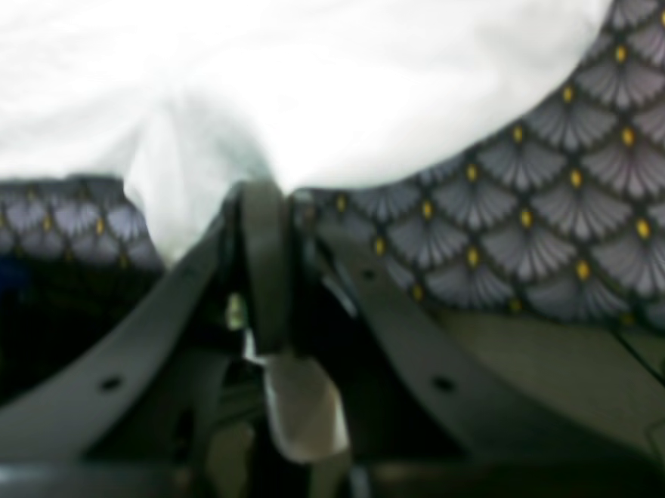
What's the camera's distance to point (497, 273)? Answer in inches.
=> 7.0 in
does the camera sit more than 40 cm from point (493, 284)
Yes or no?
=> No
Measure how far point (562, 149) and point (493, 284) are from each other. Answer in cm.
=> 6.5 cm
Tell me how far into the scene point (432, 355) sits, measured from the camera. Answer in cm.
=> 6.6 cm
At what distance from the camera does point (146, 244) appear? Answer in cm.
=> 23.0 cm
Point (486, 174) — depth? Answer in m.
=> 0.189 m
